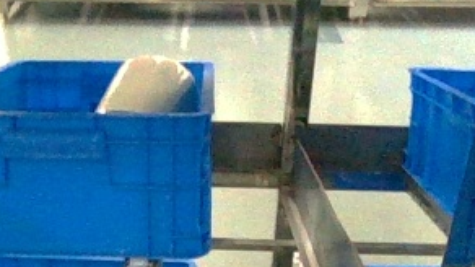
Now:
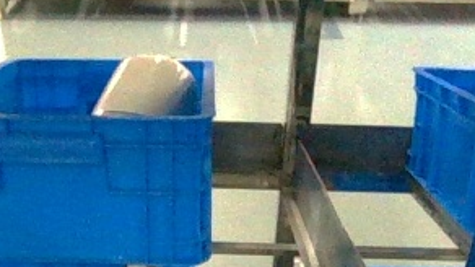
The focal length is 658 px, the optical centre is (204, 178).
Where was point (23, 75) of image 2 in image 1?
[27, 76]
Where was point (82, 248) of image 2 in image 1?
[85, 242]
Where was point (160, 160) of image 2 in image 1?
[161, 156]
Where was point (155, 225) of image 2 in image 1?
[156, 219]
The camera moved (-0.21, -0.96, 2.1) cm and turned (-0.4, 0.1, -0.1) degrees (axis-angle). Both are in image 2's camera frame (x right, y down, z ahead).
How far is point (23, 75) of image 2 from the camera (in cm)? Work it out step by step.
Same point in image 1: (27, 76)
Lens distortion: small
With the camera's turn undone = (27, 76) rotated by (0.4, -0.1, 0.1) degrees = (26, 71)
Parallax in y = 71 − 75 = -4 px, too small to triangulate
Depth by eye ≈ 102.0 cm
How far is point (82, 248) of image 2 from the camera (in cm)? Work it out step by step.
Same point in image 1: (85, 242)
Lens distortion: small
With the camera's turn undone = (85, 242) rotated by (0.4, -0.1, 0.1) degrees = (84, 237)
Parallax in y = 237 − 248 = -11 px
Pixels from centre = 237 − 178 = 59 px
Depth = (focal length × move down − pixels from centre × move ahead) ÷ parallax = (658 × (-0.96) − 59 × 2.1) ÷ (-11) = (-631.68 − 123.9) ÷ (-11) = -755.58 ÷ (-11) = 68.7 cm
